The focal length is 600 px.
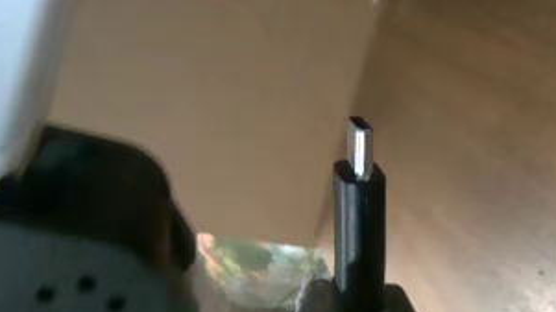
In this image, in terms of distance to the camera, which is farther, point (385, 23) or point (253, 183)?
point (253, 183)

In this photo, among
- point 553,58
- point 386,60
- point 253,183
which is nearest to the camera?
point 553,58

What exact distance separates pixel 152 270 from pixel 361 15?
26.30 inches

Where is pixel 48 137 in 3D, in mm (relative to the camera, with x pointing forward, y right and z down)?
(271, -96, -9)

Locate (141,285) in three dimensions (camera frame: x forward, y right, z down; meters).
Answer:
(0.230, -0.047, 0.045)

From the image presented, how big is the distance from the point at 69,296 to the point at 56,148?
68mm

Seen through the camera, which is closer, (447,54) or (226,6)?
(447,54)

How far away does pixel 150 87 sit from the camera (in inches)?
32.27

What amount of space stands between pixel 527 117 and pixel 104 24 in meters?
0.546

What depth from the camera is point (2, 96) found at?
212 millimetres

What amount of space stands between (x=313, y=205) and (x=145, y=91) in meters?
0.298

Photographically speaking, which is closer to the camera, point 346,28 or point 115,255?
point 115,255

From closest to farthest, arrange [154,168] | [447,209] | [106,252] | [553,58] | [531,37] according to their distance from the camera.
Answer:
[106,252] → [154,168] → [553,58] → [531,37] → [447,209]

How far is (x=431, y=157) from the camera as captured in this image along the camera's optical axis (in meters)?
0.612

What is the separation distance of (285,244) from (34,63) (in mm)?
750

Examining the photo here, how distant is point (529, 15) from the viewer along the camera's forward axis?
47.9 centimetres

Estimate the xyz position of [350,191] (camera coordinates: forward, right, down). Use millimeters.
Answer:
(91, 11, 5)

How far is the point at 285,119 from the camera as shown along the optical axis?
0.868m

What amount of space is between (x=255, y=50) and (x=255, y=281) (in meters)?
1.912

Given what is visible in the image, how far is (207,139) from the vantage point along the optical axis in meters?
0.856

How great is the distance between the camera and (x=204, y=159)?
0.864 metres

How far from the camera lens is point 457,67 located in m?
0.588

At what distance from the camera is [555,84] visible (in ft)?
1.423
